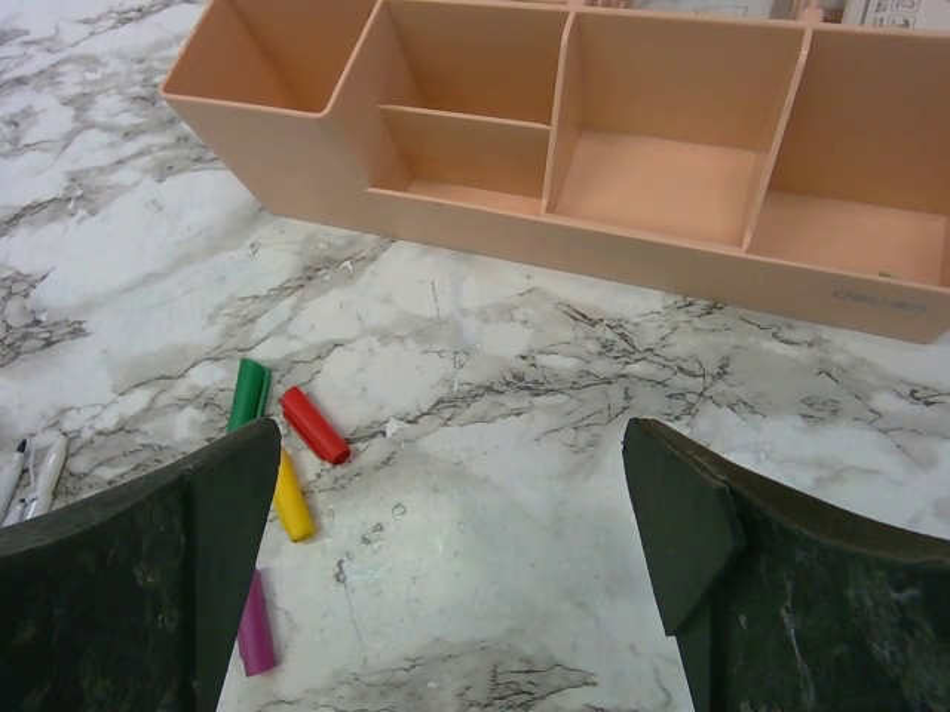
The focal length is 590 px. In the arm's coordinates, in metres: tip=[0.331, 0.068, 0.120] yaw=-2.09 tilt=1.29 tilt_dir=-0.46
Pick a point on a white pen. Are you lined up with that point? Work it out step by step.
White pen: at (54, 460)
Where the gripper would land if lowered straight down: (511, 499)
Gap right in the picture ≈ -0.226 m
Gap up in the picture ≈ 0.027 m
Picture right, in the arm's axes = (cos(yaw), sin(yaw)) = (cos(-2.09), sin(-2.09)) = (-0.496, -0.868)
Picture up, in the arm's axes = (-sin(yaw), cos(yaw)) = (0.868, -0.496)
Move = gap right × picture right + gap up × picture up = -0.226 × (-0.496, -0.868) + 0.027 × (0.868, -0.496) = (0.136, 0.183) m
New position = tip + move = (0.331, 0.068) + (0.136, 0.183) = (0.467, 0.251) m
Distance to move = √(0.136² + 0.183²) = 0.228 m
Lined up (within 0.02 m)? 0.228 ≥ 0.02, so no
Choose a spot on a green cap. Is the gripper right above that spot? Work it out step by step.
Green cap: at (253, 386)
Where the gripper would land if lowered straight down: (511, 499)
Gap right in the picture ≈ -0.120 m
Gap up in the picture ≈ 0.056 m
Picture right, in the arm's axes = (cos(yaw), sin(yaw)) = (cos(-2.09), sin(-2.09)) = (-0.496, -0.868)
Picture up, in the arm's axes = (-sin(yaw), cos(yaw)) = (0.868, -0.496)
Move = gap right × picture right + gap up × picture up = -0.120 × (-0.496, -0.868) + 0.056 × (0.868, -0.496) = (0.108, 0.076) m
New position = tip + move = (0.331, 0.068) + (0.108, 0.076) = (0.439, 0.144) m
Distance to move = √(0.108² + 0.076²) = 0.132 m
Lined up (within 0.02 m)? 0.132 ≥ 0.02, so no
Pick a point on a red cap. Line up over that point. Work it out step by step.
Red cap: at (302, 414)
Where the gripper would land if lowered straight down: (511, 499)
Gap right in the picture ≈ -0.092 m
Gap up in the picture ≈ 0.040 m
Picture right, in the arm's axes = (cos(yaw), sin(yaw)) = (cos(-2.09), sin(-2.09)) = (-0.496, -0.868)
Picture up, in the arm's axes = (-sin(yaw), cos(yaw)) = (0.868, -0.496)
Move = gap right × picture right + gap up × picture up = -0.092 × (-0.496, -0.868) + 0.040 × (0.868, -0.496) = (0.080, 0.060) m
New position = tip + move = (0.331, 0.068) + (0.080, 0.060) = (0.411, 0.128) m
Distance to move = √(0.080² + 0.060²) = 0.100 m
Lined up already (within 0.02 m)? 0.100 ≥ 0.02, so no
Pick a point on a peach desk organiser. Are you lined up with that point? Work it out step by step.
Peach desk organiser: at (529, 159)
Where the gripper would land if lowered straight down: (511, 499)
Gap right in the picture ≈ 0.020 m
Gap up in the picture ≈ 0.136 m
Picture right, in the arm's axes = (cos(yaw), sin(yaw)) = (cos(-2.09), sin(-2.09)) = (-0.496, -0.868)
Picture up, in the arm's axes = (-sin(yaw), cos(yaw)) = (0.868, -0.496)
Move = gap right × picture right + gap up × picture up = 0.020 × (-0.496, -0.868) + 0.136 × (0.868, -0.496) = (0.108, -0.085) m
New position = tip + move = (0.331, 0.068) + (0.108, -0.085) = (0.439, -0.017) m
Distance to move = √(0.108² + (-0.085)²) = 0.137 m
Lined up (within 0.02 m)? 0.137 ≥ 0.02, so no
